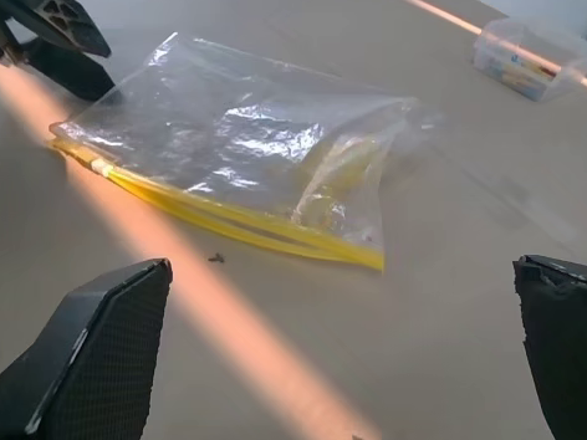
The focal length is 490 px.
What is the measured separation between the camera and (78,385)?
6.2 centimetres

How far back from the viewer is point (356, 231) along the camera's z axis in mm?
279

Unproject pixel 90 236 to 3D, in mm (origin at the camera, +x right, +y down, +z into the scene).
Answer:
(-104, 9, 250)

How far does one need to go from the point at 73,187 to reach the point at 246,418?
163mm

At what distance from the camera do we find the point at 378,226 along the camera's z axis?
0.941 feet

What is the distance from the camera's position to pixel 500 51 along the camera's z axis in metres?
0.500

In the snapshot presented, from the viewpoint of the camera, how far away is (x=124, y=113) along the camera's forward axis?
0.325m

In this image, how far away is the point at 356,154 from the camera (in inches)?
13.14

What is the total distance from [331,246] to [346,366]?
0.229 feet

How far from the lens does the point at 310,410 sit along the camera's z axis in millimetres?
201

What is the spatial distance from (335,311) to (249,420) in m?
0.070

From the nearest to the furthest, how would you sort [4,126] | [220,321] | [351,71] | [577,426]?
[577,426], [220,321], [4,126], [351,71]

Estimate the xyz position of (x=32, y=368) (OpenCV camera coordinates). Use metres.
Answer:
(-0.033, 0.019, 0.062)

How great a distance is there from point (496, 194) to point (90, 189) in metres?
0.267

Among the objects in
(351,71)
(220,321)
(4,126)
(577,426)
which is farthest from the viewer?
(351,71)

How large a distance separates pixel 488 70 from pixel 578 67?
88 millimetres

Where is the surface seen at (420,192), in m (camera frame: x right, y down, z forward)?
(0.085, -0.018, 0.323)

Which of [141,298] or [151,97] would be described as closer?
[141,298]

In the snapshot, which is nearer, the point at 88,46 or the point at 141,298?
the point at 141,298

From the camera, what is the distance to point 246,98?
35.9 centimetres

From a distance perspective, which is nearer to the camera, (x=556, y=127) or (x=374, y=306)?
(x=374, y=306)

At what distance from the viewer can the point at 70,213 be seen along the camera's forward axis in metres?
0.258
